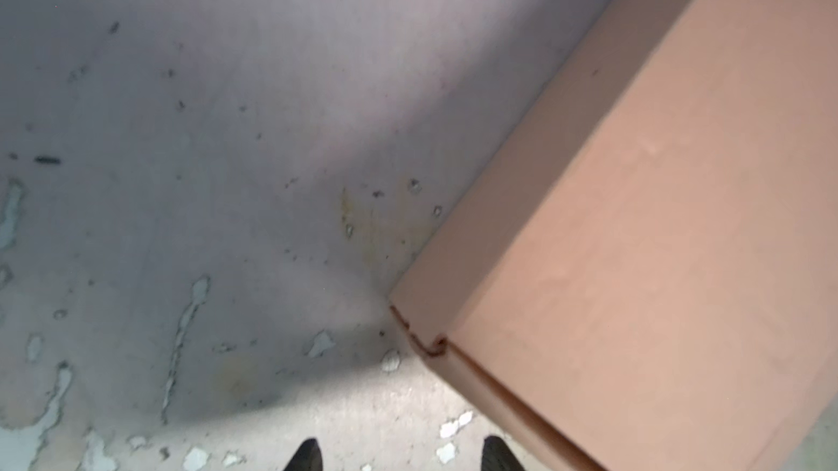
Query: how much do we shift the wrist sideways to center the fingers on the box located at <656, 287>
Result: right 0.062 meters
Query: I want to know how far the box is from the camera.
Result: about 0.086 meters
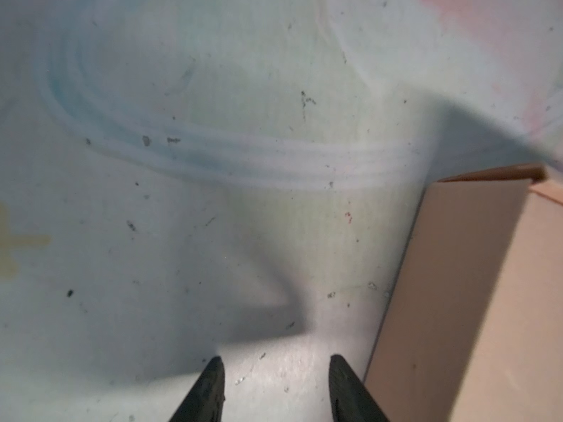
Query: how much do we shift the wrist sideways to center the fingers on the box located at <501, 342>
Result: right 0.076 meters
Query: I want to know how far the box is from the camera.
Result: about 0.079 meters
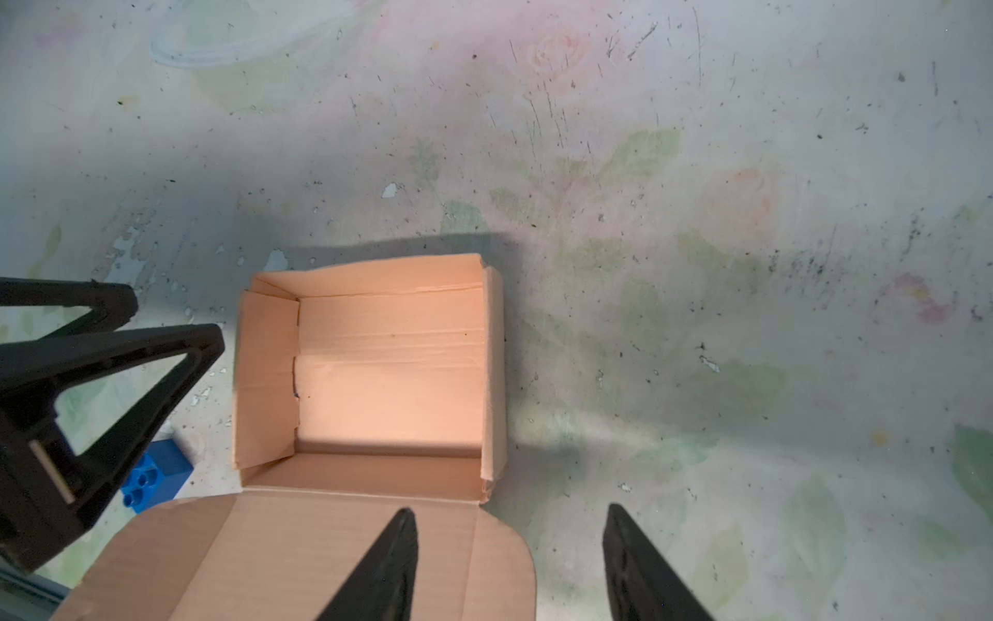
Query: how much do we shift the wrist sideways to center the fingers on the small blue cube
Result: left 0.232 meters
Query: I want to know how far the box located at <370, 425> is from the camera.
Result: about 0.229 meters
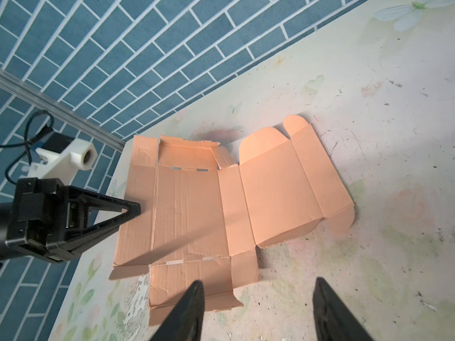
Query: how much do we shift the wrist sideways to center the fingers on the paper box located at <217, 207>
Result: left 0.058 meters
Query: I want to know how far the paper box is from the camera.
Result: about 0.332 meters
